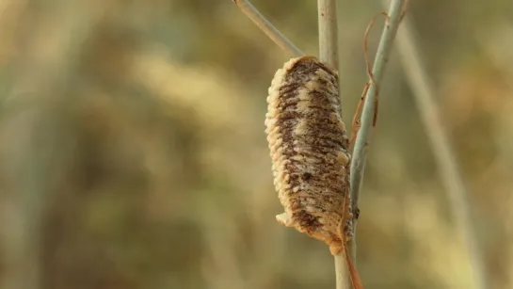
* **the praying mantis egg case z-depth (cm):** 12.4
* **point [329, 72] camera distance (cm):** 12.7
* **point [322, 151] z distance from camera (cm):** 12.4
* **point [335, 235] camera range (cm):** 12.7
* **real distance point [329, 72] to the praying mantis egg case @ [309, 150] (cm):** 1.2
